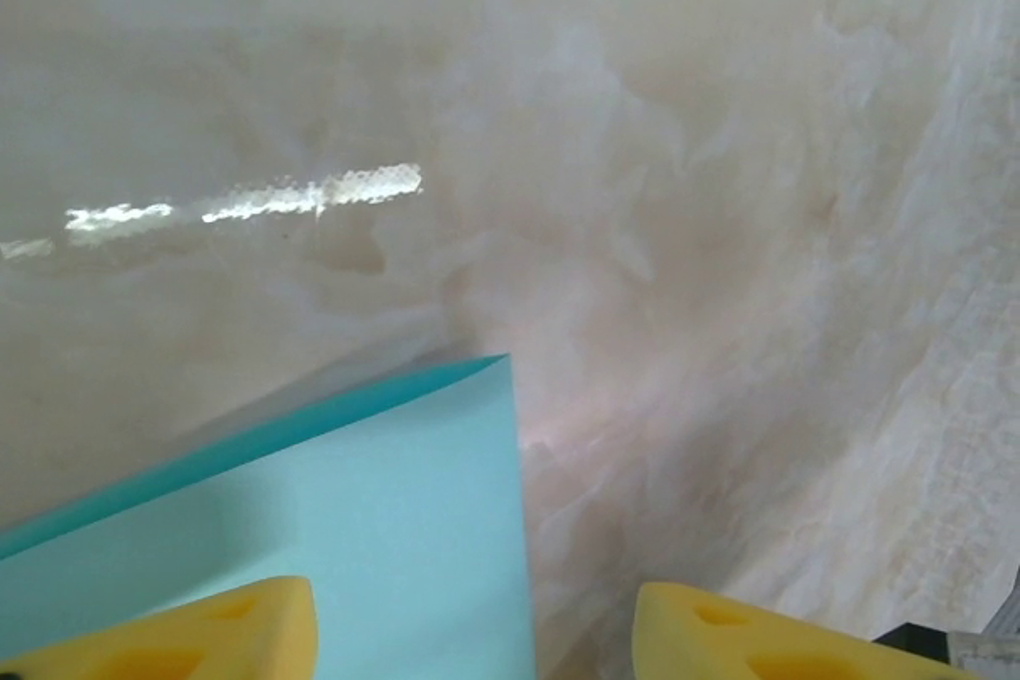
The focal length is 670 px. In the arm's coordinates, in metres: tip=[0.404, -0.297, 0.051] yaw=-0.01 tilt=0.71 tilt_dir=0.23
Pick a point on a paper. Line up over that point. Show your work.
Paper: pixel (393, 502)
Where the gripper would land: (358, 521)
Offset right in the image: about 0.007 m
Offset up in the image: about 0.001 m
Image right, in the arm's axes = (cos(yaw), sin(yaw)) = (cos(-0.01), sin(-0.01)) = (1.000, -0.010)
Image up, in the arm's axes = (-sin(yaw), cos(yaw)) = (0.010, 1.000)
Move = offset right * image right + offset up * image up = 0.007 * (1.000, -0.010) + 0.001 * (0.010, 1.000) = (0.007, 0.001) m
New position = tip + move = (0.404, -0.297) + (0.007, 0.001) = (0.411, -0.296) m
Distance to move = sqrt(0.007^2 + 0.001^2) = 0.007 m
Already lined up (within 0.02 m)? 0.007 < 0.02, so yes
